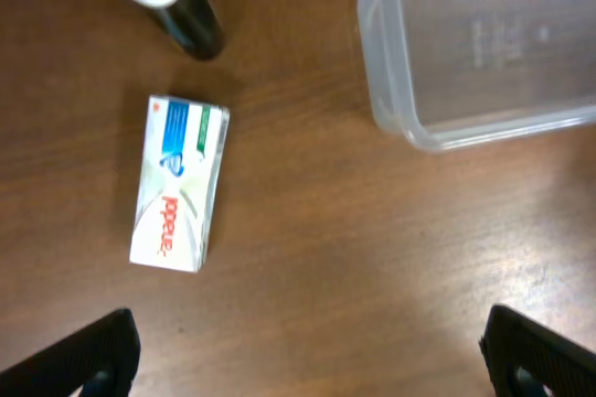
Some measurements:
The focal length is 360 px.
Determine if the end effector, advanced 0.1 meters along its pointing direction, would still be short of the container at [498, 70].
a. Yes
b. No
a.
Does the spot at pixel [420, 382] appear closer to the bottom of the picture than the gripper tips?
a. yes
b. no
a.
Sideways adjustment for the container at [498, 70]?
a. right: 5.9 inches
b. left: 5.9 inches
a.
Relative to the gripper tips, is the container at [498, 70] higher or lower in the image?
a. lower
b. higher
b.
